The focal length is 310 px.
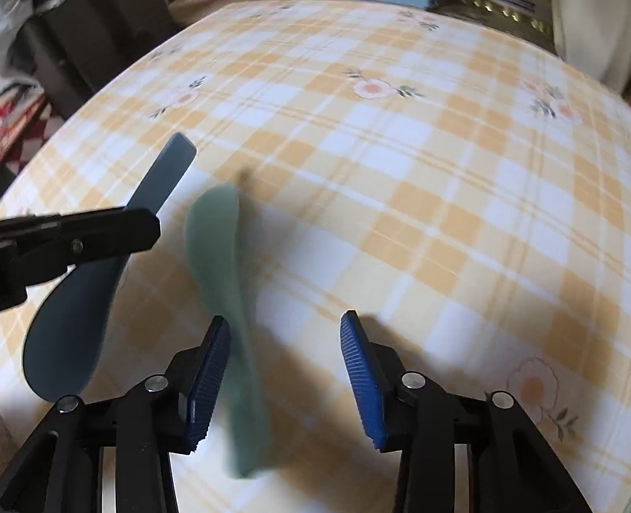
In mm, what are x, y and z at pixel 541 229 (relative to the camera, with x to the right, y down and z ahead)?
(125, -14, 136)

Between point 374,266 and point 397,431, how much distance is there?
0.084m

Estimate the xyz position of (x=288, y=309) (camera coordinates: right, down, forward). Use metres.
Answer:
(-0.012, 0.024, 0.137)

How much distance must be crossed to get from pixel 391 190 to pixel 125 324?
0.162 m

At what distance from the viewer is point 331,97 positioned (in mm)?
206

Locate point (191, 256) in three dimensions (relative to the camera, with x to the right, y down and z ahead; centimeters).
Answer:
(-6.6, 0.0, 15.7)

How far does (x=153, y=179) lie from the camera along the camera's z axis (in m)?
0.125

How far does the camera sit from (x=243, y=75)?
24.3 cm

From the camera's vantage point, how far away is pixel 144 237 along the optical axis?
0.114 m

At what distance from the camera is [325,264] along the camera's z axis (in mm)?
145

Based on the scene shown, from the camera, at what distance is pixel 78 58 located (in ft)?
1.251

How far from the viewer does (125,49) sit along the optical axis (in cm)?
45.6

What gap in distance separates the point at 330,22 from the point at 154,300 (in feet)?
1.121

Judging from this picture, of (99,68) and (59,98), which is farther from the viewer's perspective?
(59,98)

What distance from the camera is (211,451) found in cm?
10.9

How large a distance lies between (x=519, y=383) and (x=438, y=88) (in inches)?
8.05

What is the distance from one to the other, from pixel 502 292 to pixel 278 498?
0.436 feet

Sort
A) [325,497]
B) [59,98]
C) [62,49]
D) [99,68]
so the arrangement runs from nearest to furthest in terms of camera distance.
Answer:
[325,497]
[62,49]
[99,68]
[59,98]

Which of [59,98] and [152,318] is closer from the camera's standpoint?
[152,318]

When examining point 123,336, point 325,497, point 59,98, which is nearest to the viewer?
point 325,497

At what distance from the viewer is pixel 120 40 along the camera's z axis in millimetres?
434

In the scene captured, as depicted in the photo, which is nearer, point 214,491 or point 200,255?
point 214,491

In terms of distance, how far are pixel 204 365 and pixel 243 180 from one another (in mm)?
122
